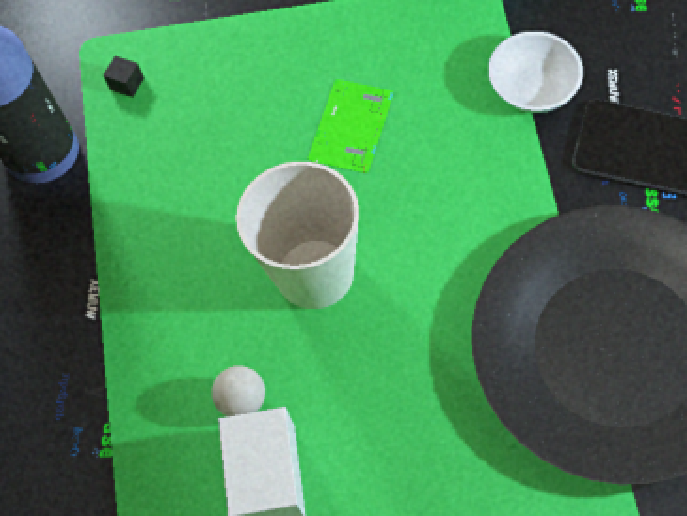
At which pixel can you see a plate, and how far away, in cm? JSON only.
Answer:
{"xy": [620, 345], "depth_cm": 90.2}

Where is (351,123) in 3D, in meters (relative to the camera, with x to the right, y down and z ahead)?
(0.007, -0.117, 1.019)

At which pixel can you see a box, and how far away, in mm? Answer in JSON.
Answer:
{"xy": [262, 469], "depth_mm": 843}

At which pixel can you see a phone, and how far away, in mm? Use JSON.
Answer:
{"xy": [667, 153], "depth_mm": 969}

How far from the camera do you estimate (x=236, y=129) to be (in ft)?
3.371

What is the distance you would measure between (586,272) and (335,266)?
0.212m

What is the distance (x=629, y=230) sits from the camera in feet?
3.057

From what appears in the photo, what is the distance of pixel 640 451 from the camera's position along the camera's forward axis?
0.855 meters

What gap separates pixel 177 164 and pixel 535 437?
38.8cm

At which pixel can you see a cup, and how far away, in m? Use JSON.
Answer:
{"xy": [302, 230], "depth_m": 0.954}

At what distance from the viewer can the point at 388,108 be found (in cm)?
102.2

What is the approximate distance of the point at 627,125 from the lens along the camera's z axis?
0.984m

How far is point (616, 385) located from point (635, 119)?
245mm

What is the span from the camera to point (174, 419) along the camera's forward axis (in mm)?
918

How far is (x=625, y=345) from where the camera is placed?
90.1cm

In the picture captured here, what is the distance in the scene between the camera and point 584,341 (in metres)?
0.906

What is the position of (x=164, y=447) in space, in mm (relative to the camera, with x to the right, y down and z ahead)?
(-135, 144, 909)
